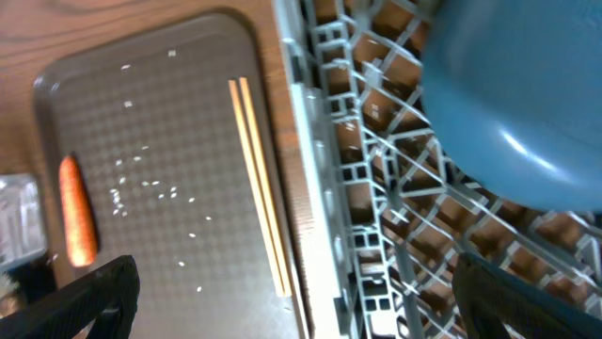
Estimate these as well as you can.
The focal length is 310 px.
Q: how far is the carrot away from the gripper tips
Measure in centimeters.
A: 38.4 centimetres
